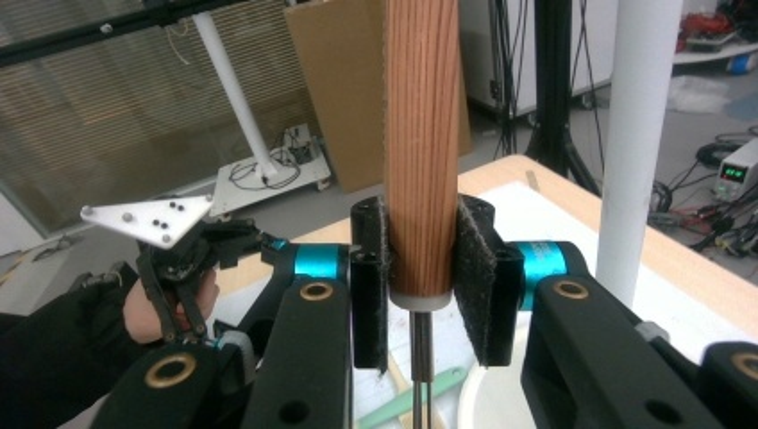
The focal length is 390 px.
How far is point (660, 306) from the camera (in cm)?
36.8
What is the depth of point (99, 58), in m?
2.117
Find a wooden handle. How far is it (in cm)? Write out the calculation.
Position in the image: (422, 68)
Edge pixels: (387, 155), (456, 155)
Size in pixels = 456 - 387 = 69 px
Actual size ≈ 1.6 cm
Depth = focal length · actual size / size in pixels = 390 · 1.6 / 69 = 9.0 cm
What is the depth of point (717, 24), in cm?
205.7
